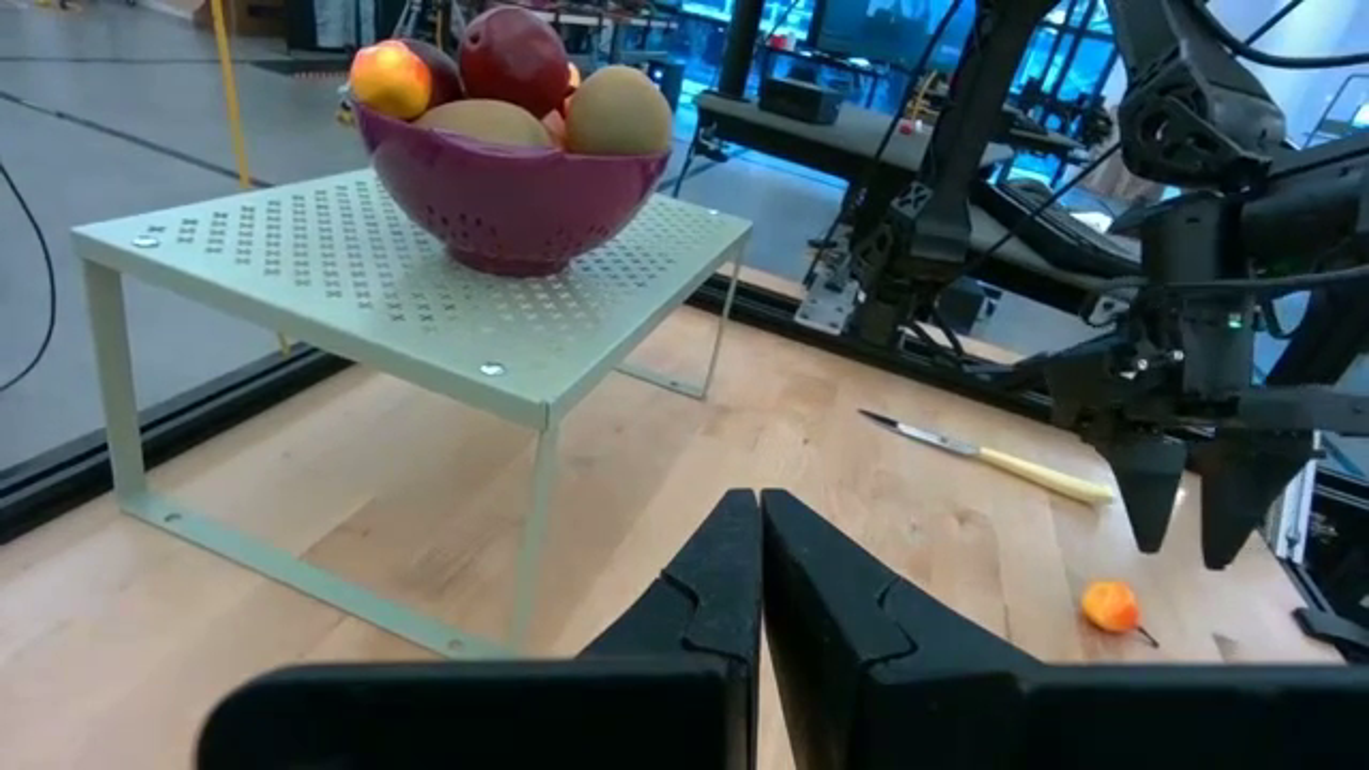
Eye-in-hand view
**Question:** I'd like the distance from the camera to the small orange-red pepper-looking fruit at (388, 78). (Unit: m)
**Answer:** 0.281 m

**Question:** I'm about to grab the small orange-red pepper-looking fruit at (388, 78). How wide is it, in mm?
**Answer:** 32 mm

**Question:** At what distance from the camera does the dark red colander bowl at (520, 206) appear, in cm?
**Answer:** 28.6 cm

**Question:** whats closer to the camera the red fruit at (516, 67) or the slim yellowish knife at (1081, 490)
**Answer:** the red fruit

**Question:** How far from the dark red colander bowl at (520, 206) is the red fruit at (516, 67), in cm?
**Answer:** 6.4 cm

